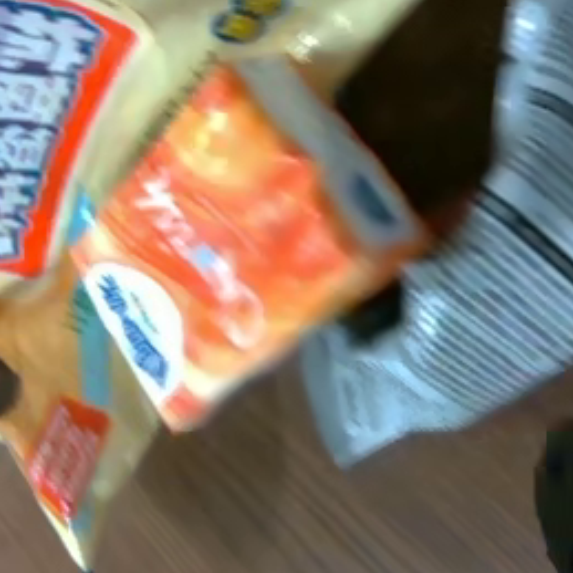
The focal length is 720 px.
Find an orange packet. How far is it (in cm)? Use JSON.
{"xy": [253, 233], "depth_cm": 14.2}
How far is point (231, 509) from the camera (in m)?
0.20
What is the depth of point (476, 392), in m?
0.15
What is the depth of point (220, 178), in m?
0.14
